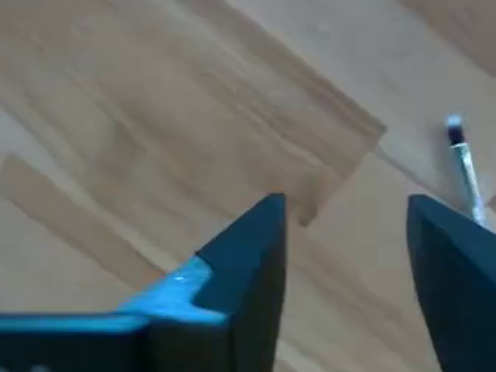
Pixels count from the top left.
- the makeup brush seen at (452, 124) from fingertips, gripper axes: 1.3 inches right, 0.3 inches up, 1.7 inches forward
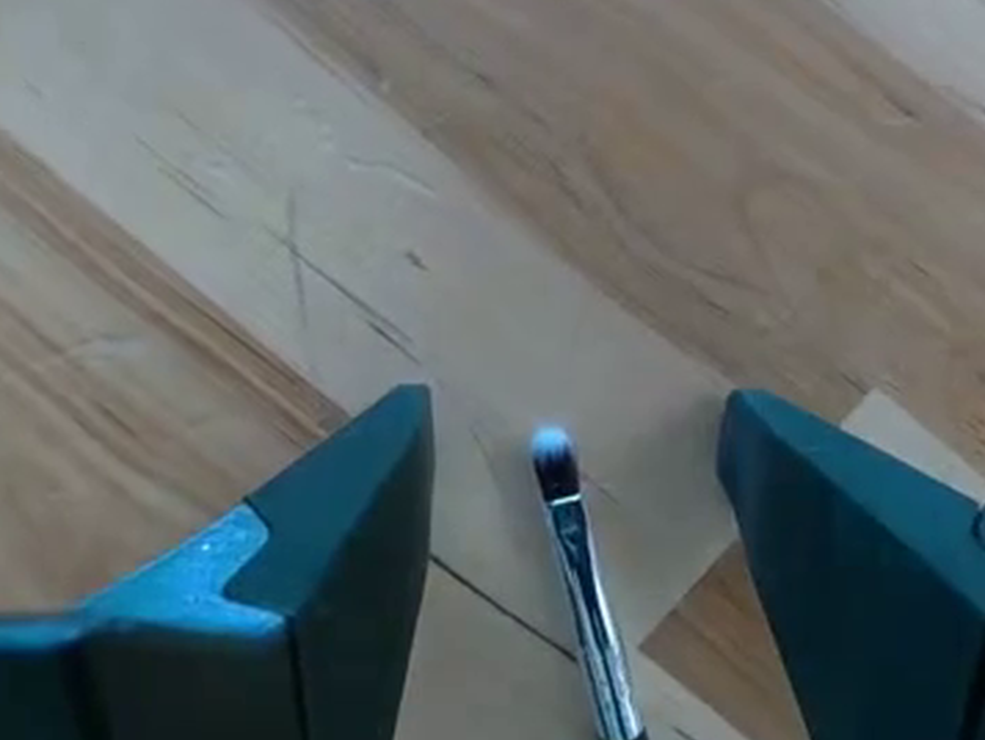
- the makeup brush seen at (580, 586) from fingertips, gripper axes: 0.1 inches left, 0.4 inches down, 0.6 inches back
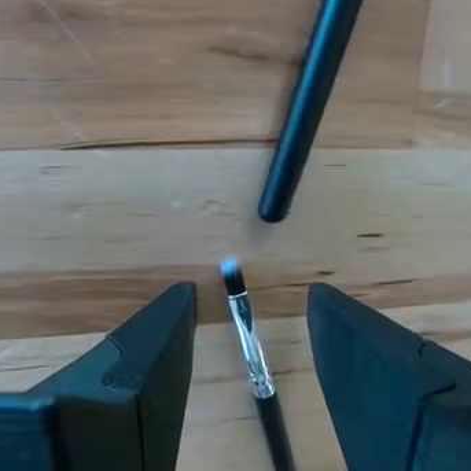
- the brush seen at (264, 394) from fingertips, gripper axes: 0.1 inches right, 0.9 inches down, 0.2 inches back
